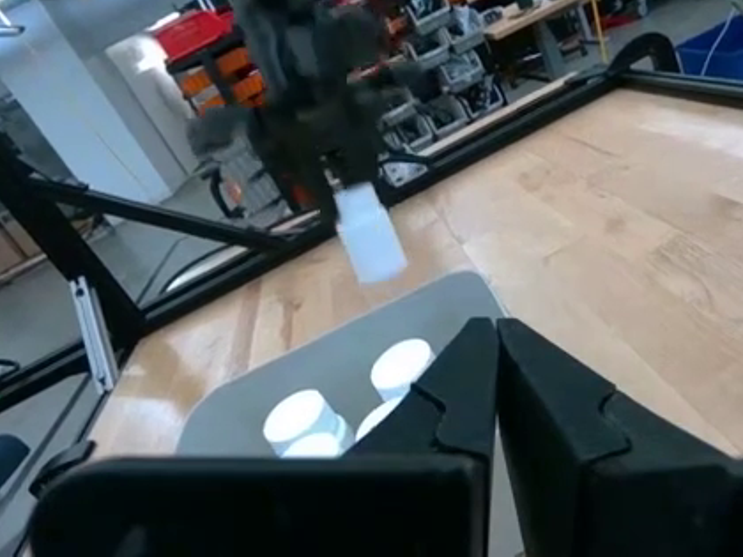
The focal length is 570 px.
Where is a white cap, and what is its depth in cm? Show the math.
Pixel: (367, 230)
Edge pixels: (344, 243), (389, 223)
Size in the image = √((389 − 344)² + (243 − 223)²) = 49 px
Actual size ≈ 3.7 cm
Distance from the camera = focal length × actual size ÷ size in the image = 570 × 3.7 ÷ 49 = 43.0 cm
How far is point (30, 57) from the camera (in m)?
4.82
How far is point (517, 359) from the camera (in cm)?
8.5
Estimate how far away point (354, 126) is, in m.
0.42
